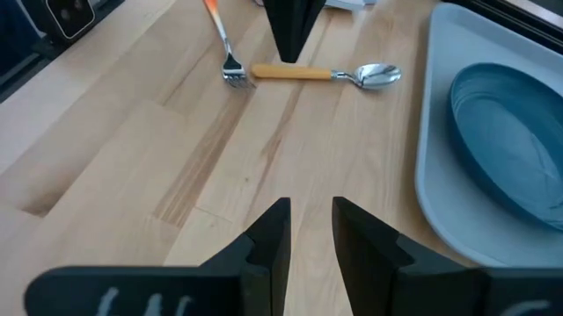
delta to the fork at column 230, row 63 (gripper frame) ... Left by 2.6 inches; up by 1.8 inches; forward by 9.2 inches.
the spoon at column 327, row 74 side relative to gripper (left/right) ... Right.
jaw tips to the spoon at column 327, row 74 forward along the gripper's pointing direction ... 10.1 inches.
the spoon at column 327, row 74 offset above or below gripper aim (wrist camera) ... Up by 1.3 inches.
